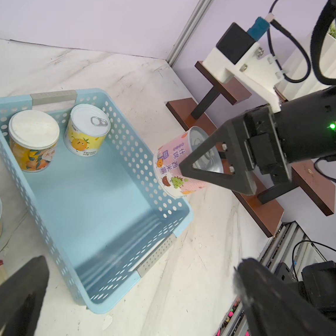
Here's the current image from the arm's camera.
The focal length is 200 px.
Q1. How big is the sideways gap from the hand to the pink can at x=168, y=169, and which way? I need it in centimeters. Leave out the unit. Use signs: + is left.
A1. -2.9

Q2. Relative to the gripper, how far over to the left or right is the light blue basket at x=93, y=203? I need it in centimeters. Leave out the unit. Count left as positive.
A2. 9.1

Q3. Along the approach axis only, how far from the fingertips to the light blue basket at x=93, y=203? I need it in centimeters. Leave out the unit.
A3. 21.9

Q4. With 20 cm more along my pointing direction, would I still be short of the pink can at x=168, y=169? True or false?
A4. false

